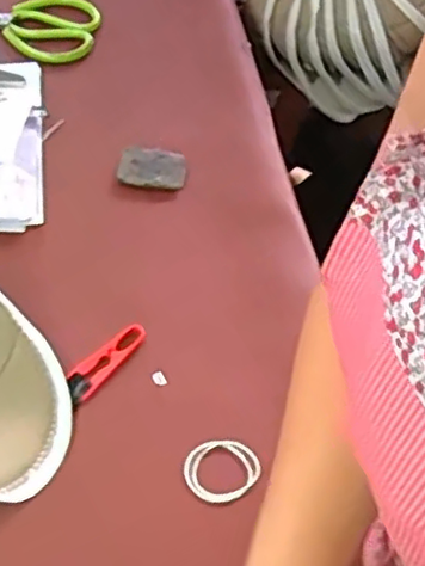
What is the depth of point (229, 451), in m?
0.615
